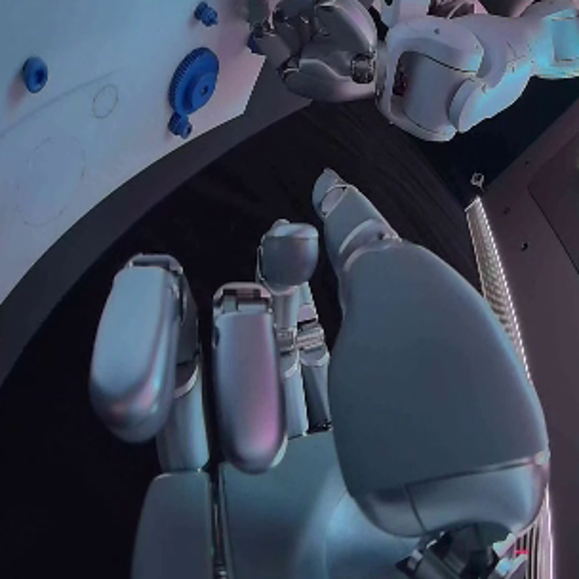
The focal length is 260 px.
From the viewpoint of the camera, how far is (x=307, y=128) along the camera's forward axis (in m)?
1.280

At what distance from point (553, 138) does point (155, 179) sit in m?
3.118

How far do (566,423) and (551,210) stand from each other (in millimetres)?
1380

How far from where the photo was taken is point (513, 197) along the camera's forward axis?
5.652 feet

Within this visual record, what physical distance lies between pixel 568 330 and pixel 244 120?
1807mm

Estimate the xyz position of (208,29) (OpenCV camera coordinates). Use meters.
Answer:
(-0.088, -0.192, 0.194)

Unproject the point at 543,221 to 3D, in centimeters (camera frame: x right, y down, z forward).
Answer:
(195.7, -42.9, 131.3)

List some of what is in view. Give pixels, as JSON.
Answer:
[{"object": "board", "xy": [14, 187]}]

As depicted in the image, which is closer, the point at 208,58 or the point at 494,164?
the point at 208,58

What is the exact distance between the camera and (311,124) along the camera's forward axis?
132.2cm

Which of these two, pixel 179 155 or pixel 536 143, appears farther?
pixel 536 143

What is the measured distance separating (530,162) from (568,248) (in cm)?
110.6

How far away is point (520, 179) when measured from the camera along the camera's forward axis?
1697 mm

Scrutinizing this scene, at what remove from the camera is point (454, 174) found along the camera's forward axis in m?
2.464

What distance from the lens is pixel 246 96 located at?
352 millimetres

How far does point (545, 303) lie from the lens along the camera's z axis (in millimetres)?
1104

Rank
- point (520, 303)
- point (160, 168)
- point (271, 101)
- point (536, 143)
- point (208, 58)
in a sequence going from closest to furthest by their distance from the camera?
point (208, 58), point (160, 168), point (271, 101), point (520, 303), point (536, 143)

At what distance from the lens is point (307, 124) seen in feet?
4.246
